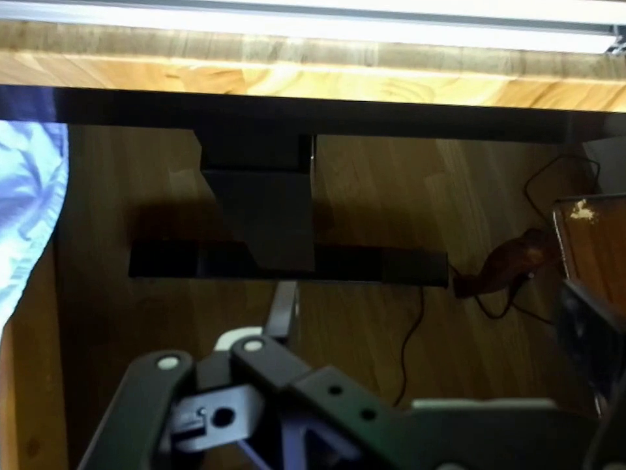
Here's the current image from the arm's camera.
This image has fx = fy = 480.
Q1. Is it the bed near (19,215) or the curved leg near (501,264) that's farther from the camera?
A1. The curved leg.

